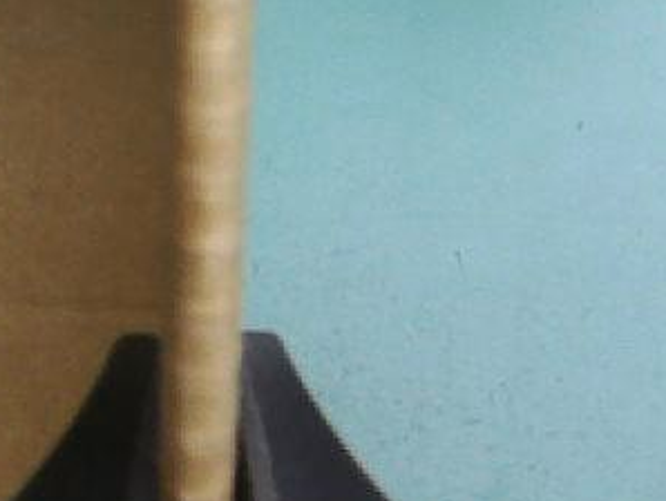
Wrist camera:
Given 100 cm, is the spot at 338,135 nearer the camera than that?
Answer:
yes
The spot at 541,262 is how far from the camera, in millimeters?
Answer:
~484 mm
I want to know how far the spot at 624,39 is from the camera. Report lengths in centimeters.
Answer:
~54.0 cm
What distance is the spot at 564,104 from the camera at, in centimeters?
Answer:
~52.1 cm
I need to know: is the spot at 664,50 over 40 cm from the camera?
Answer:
yes
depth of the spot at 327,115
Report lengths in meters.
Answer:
~0.509 m
